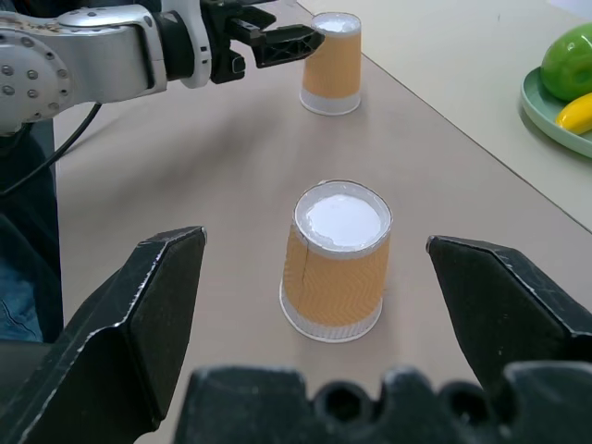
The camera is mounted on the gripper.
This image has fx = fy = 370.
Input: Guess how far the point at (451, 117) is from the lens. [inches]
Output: It's roughly 15.8 in from the lens.
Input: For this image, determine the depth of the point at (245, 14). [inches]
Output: 11.6 in.
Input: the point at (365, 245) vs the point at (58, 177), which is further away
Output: The point at (58, 177) is deeper.
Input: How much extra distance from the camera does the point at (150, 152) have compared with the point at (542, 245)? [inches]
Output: Depth difference is 2.7 in.
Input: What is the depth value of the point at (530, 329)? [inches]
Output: Depth: 2.6 in.
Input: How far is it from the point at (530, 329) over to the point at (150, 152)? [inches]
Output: Estimated: 13.7 in.
